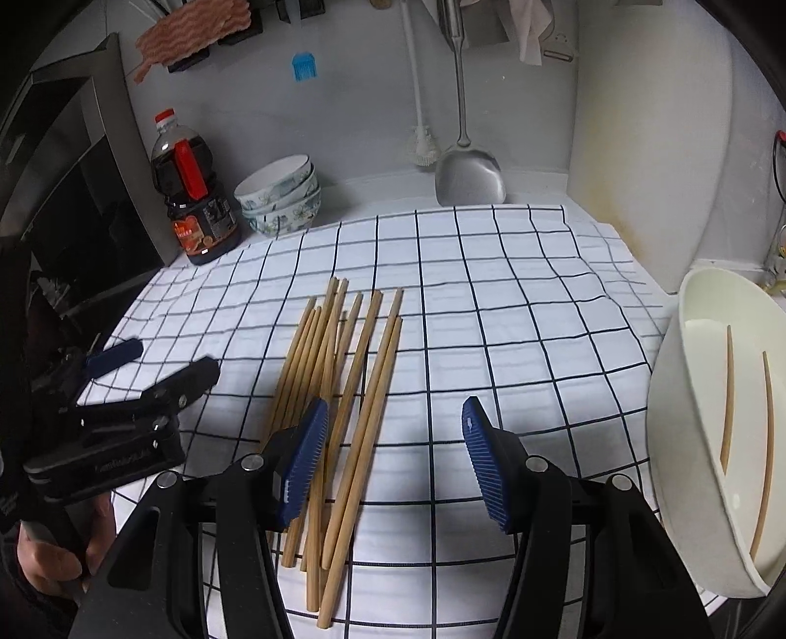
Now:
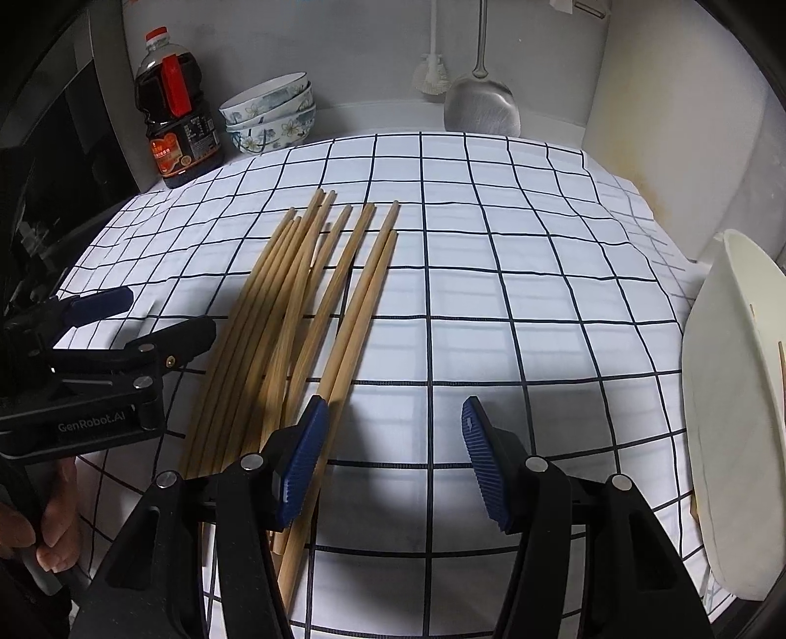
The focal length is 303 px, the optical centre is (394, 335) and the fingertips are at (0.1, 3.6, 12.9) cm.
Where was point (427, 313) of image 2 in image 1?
[427, 388]
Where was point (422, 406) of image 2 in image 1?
[426, 460]
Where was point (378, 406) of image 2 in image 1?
[393, 461]
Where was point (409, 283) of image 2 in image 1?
[413, 364]
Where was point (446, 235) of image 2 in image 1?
[441, 316]
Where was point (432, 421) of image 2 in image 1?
[433, 472]
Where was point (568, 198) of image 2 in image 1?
[549, 259]
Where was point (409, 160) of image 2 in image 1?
[408, 242]
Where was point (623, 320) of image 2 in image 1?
[593, 372]
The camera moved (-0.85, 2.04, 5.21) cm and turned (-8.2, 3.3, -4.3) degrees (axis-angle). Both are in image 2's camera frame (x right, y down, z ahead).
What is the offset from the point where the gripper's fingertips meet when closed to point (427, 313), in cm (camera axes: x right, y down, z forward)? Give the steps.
Match in image 1: (427, 388)
Lens distortion: small
Without the rotation = (427, 388) rotated by (8.2, -3.3, 4.3) degrees = (407, 346)
Disparity in y = 346 - 313 = 33 px
Pixels from centre = 346 - 335 = 11 px
Depth = (focal length * move down - pixels from centre * move ahead) / disparity = (303 * 2.04 - 11 * 5.21) / 33 = (618.12 - 57.31) / 33 = 560.81 / 33 = 17.0 cm
Right of the camera = (x - centre x) * depth / focal length = (427 - 394) * 17.0 / 303 = 1.9 cm
Down from the camera = (y - centre y) * depth / focal length = (313 - 335) * 17.0 / 303 = -1.2 cm
From the fingertips = (right, down, depth) - fingertips = (1.9, -1.2, 17.0) - (0.1, 3.6, 12.9) = (1.8, -4.8, 4.1) cm
Between the fingers? no
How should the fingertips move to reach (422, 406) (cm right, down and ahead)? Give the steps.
Match in image 1: (426, 460)
Lens distortion: small
Without the rotation = (426, 460) rotated by (8.2, -3.3, 4.3) degrees = (400, 413)
Disparity in x = 400 - 422 = -22 px
Pixels from centre = 400 - 394 = 6 px
Depth = (focal length * move right - pixels from centre * move ahead) / disparity = (303 * (-0.85) - 6 * 5.21) / (-22) = (-257.55 - 31.26) / (-22) = -288.81 / (-22) = 13.1 cm
Right of the camera = (x - centre x) * depth / focal length = (422 - 394) * 13.1 / 303 = 1.2 cm
Down from the camera = (y - centre y) * depth / focal length = (406 - 335) * 13.1 / 303 = 3.1 cm
From the fingertips = (right, down, depth) - fingertips = (1.2, 3.1, 13.1) - (0.1, 3.6, 12.9) = (1.1, -0.5, 0.2) cm
Between the fingers? yes
